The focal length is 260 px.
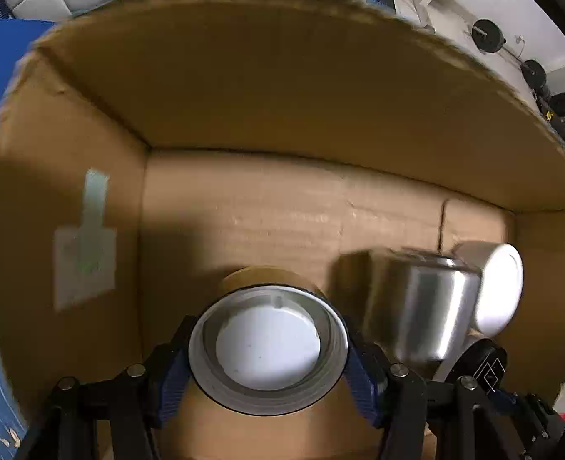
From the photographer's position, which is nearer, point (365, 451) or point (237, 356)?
point (237, 356)

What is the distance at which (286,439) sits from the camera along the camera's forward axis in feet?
0.490

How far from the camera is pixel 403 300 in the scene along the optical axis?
0.343 feet

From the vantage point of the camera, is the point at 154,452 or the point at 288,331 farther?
the point at 288,331

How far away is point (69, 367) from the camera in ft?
0.201

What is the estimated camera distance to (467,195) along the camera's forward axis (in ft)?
0.539

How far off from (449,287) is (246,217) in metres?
0.110

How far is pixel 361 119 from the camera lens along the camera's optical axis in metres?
0.094

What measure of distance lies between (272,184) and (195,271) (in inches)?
2.57

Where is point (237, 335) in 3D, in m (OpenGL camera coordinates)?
(-0.018, -0.042, -0.094)

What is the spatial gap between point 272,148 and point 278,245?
0.053m

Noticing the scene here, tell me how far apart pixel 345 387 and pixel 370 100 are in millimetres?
175

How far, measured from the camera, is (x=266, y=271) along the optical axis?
10.4 centimetres

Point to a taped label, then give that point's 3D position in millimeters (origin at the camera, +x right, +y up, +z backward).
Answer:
(85, 257), at (-77, -9, -79)

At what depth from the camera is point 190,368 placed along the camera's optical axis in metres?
0.087

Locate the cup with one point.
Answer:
(426, 302)

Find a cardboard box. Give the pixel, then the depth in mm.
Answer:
[264, 94], 82 mm

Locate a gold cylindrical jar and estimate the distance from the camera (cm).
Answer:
[268, 344], 9.7 cm

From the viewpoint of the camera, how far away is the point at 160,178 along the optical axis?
0.132 meters

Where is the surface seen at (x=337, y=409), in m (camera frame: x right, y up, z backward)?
(0.044, -0.132, -0.155)
